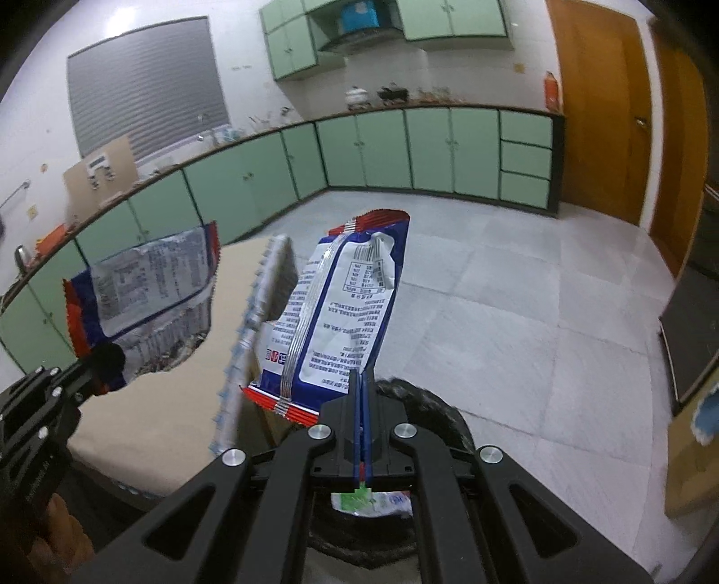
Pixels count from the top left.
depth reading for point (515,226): 1.6 metres
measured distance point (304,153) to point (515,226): 1.9 metres
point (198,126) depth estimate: 1.8 metres
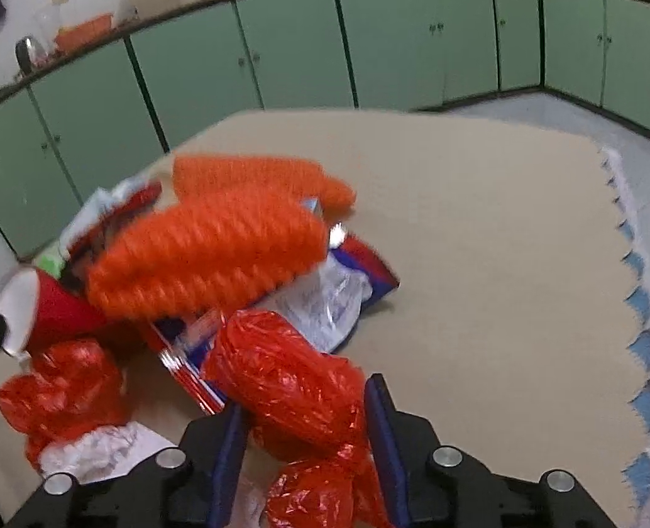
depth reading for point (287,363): 0.1 metres
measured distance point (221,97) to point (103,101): 0.5 metres
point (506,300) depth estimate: 0.2 metres
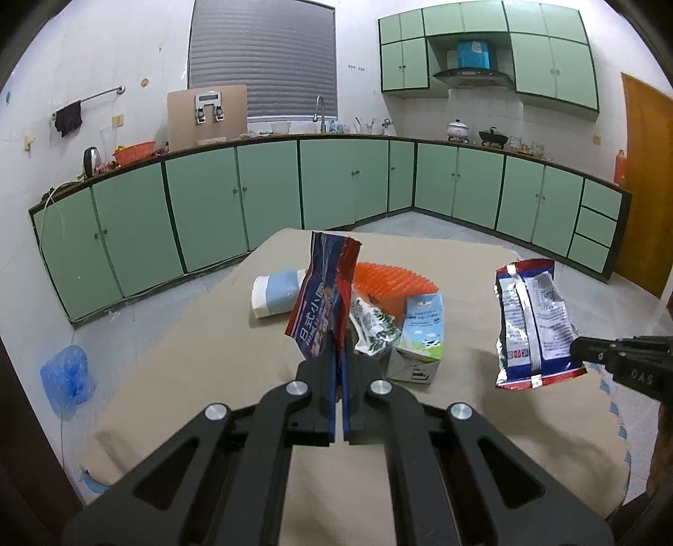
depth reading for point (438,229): 2.1 metres
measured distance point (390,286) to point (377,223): 2.1 metres
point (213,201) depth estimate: 1.4 metres
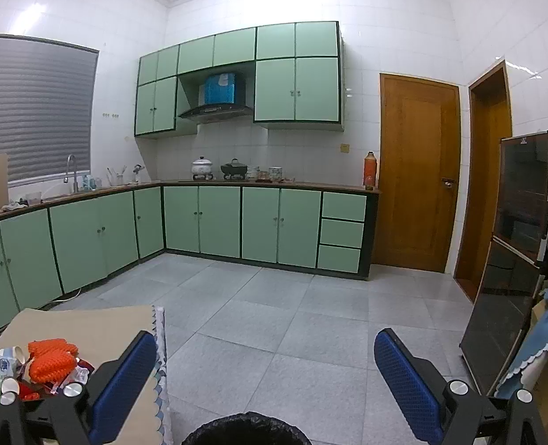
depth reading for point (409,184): 2.6 metres
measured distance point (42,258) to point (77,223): 0.4 metres
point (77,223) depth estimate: 1.7 metres
